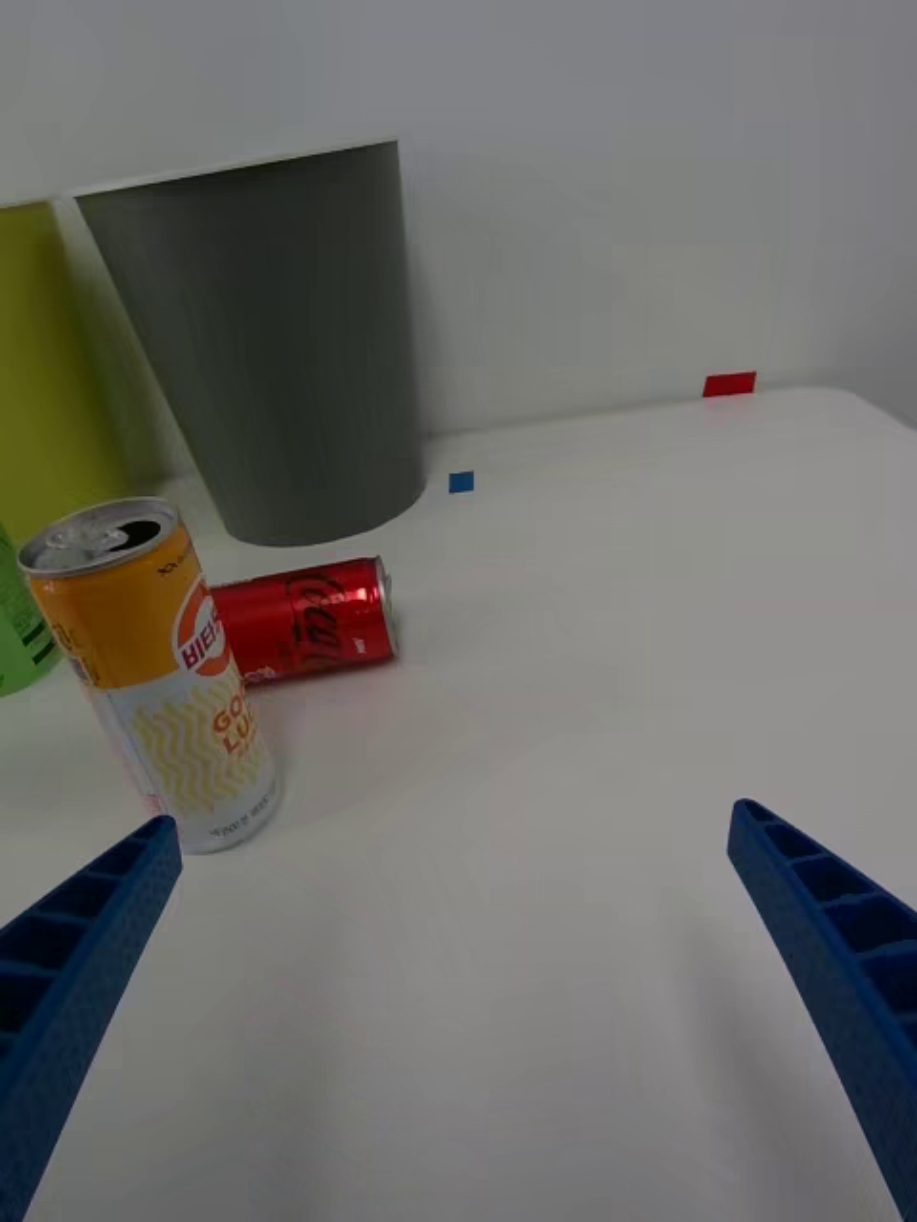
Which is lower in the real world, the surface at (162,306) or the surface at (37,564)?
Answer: The surface at (37,564)
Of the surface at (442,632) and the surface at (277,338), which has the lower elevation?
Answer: The surface at (442,632)
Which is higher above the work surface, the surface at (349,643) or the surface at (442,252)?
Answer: The surface at (442,252)
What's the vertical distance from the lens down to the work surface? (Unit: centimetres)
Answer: ~22.8 centimetres
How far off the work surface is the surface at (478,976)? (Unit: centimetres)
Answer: ~0.0 centimetres
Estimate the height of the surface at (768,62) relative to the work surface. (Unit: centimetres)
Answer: ~23.7 centimetres
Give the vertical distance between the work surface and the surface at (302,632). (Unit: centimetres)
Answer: ~3.4 centimetres
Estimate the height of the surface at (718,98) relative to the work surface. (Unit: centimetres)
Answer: ~22.1 centimetres
